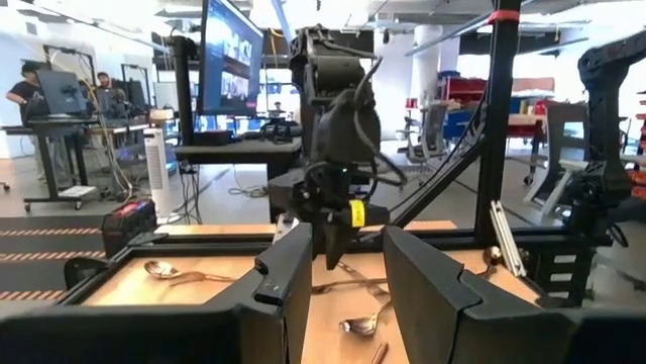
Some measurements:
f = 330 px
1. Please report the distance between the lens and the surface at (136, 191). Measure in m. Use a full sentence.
As far as I can tell, the surface at (136, 191) is 3.86 metres from the camera.
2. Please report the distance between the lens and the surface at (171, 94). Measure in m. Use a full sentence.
As far as I can tell, the surface at (171, 94) is 4.78 metres from the camera.
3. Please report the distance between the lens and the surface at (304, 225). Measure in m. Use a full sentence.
As far as I can tell, the surface at (304, 225) is 0.10 metres from the camera.
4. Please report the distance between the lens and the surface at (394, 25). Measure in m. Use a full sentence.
As far as I can tell, the surface at (394, 25) is 4.72 metres from the camera.
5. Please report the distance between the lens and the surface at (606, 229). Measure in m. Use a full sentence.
As far as I can tell, the surface at (606, 229) is 0.69 metres from the camera.
